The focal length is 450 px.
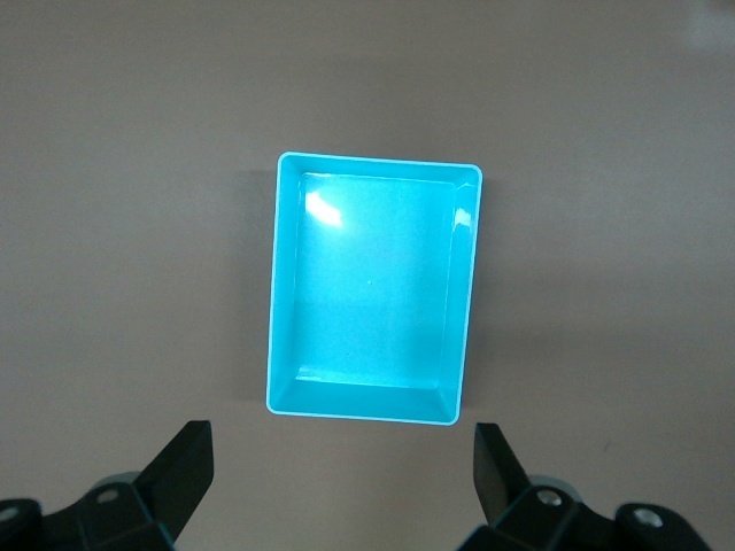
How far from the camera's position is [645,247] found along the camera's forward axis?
63.8 cm

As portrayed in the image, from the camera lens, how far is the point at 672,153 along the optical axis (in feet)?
2.05

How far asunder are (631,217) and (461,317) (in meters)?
0.30

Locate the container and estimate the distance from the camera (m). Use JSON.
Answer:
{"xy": [369, 288], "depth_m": 0.641}

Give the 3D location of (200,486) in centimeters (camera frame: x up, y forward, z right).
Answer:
(-6.6, 14.1, -5.4)

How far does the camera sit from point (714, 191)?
63.1cm

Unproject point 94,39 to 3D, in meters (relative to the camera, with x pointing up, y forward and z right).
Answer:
(0.328, 0.601, -0.376)

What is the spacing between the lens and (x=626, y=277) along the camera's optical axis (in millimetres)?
642

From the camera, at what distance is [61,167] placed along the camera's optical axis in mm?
618

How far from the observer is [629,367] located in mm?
657

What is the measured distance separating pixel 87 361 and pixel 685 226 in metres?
0.89

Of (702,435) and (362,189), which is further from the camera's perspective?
(702,435)

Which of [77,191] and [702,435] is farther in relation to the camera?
[702,435]

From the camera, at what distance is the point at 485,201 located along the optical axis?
2.063 ft

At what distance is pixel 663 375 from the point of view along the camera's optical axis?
659 millimetres

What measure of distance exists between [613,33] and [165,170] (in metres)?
0.65

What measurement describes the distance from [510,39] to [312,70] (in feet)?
0.90
